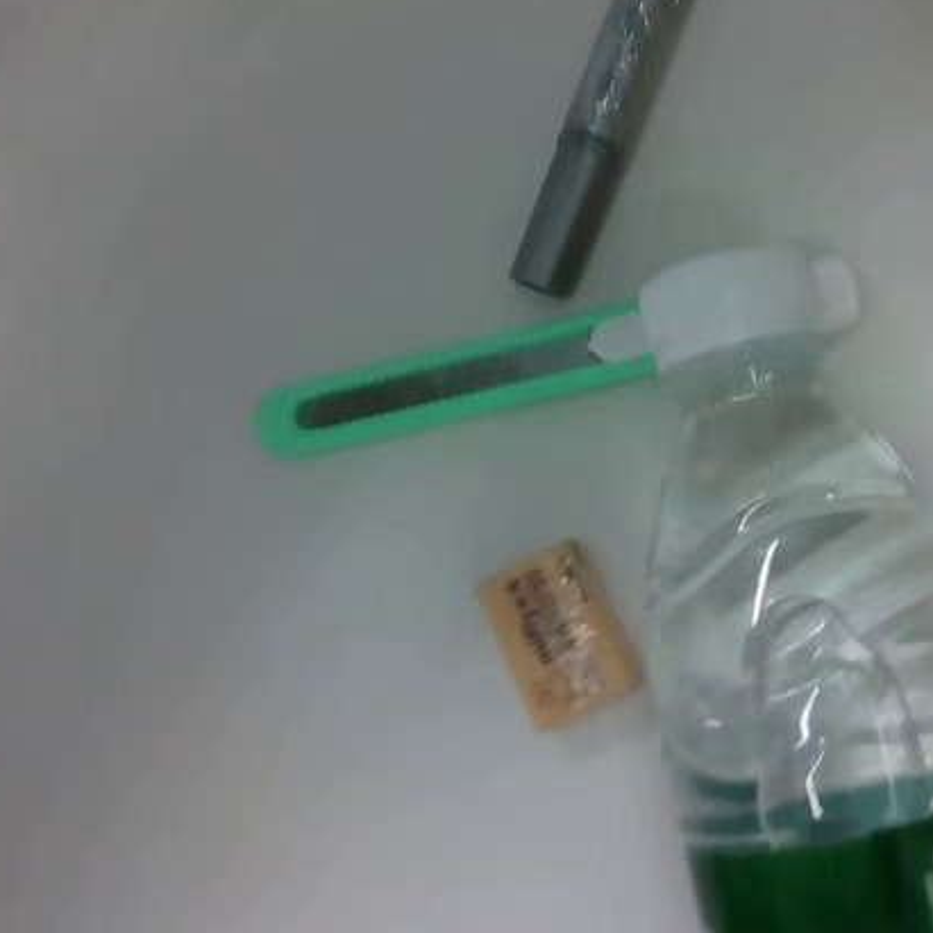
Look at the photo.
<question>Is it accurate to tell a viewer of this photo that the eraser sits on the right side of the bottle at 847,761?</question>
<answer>no</answer>
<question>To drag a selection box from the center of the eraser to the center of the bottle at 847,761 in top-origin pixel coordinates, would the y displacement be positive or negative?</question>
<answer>positive</answer>
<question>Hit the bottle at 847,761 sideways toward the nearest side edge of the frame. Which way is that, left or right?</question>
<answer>right</answer>
